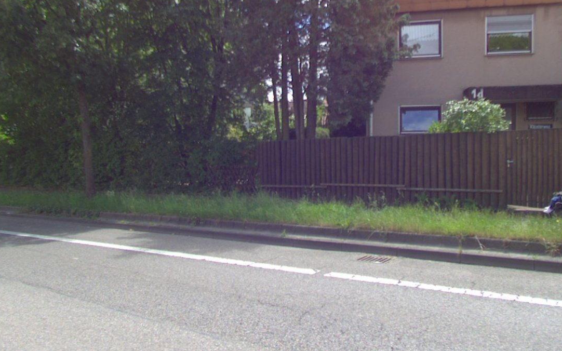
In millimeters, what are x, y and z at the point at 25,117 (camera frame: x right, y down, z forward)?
(-12540, -2771, 25453)

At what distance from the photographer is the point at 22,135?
2747cm

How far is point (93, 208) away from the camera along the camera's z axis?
13.9 m

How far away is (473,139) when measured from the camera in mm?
11367

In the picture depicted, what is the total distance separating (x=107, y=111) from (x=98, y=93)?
122 centimetres

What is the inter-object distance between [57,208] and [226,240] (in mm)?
6744

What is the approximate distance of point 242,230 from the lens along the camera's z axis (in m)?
10.6

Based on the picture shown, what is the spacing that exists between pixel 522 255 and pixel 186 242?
19.6 feet

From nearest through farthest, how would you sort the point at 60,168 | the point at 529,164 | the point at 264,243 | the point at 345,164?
the point at 264,243 < the point at 529,164 < the point at 345,164 < the point at 60,168

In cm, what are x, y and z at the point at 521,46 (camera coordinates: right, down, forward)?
(899, -469, 1915)

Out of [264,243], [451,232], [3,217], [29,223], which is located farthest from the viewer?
[3,217]

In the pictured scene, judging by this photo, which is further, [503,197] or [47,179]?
[47,179]

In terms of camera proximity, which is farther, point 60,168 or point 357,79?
point 60,168

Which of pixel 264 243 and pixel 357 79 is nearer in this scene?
pixel 264 243

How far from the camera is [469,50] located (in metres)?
16.4

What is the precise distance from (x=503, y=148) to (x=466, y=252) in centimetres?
419

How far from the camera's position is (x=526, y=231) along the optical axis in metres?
7.68

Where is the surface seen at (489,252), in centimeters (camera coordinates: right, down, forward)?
(308, 110, 766)

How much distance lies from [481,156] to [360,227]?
3887 millimetres

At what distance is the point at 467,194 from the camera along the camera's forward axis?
455 inches

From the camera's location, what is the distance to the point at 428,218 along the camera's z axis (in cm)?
877

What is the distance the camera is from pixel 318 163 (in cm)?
1409

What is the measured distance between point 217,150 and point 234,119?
7.41 ft
